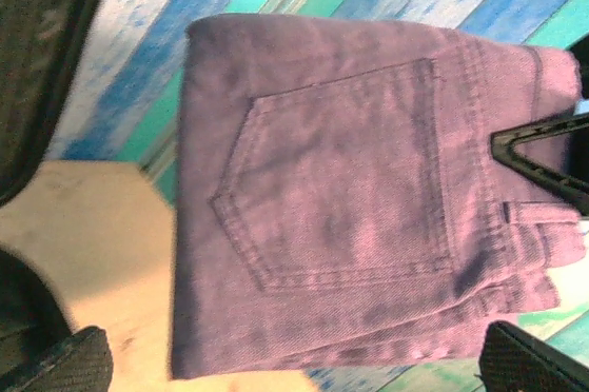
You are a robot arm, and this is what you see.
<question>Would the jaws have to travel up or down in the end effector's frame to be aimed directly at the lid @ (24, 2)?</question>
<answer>For pointing at the lid @ (24, 2), the required vertical shift in the gripper's frame is up.</answer>
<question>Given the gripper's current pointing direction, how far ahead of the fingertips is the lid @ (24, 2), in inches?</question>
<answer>Looks like 8.8 in.</answer>
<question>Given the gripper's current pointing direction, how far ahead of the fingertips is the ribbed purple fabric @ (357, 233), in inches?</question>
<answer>Looks like 5.5 in.</answer>
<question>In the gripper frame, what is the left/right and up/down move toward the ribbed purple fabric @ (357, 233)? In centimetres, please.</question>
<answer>You'd move 3.7 cm to the right and 5.5 cm down.</answer>
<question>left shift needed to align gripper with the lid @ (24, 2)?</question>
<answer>yes</answer>
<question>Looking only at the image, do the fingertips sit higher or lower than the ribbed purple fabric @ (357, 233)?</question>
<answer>The fingertips are lower in the image.</answer>
